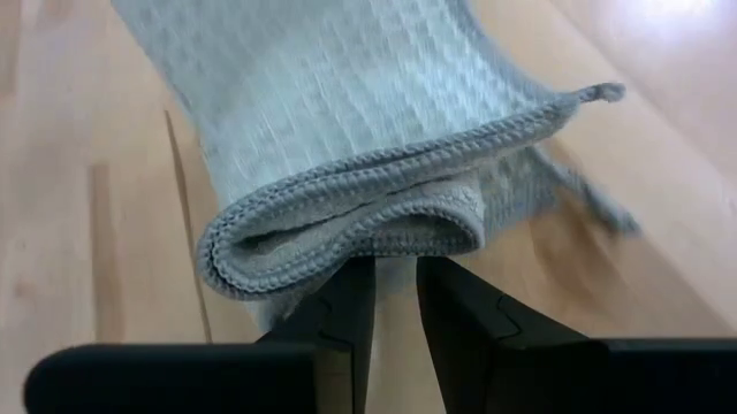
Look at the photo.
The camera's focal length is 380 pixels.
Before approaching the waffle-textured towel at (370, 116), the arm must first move 0.9 cm to the left and 4.3 cm up.
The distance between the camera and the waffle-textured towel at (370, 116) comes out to 9.9 cm.
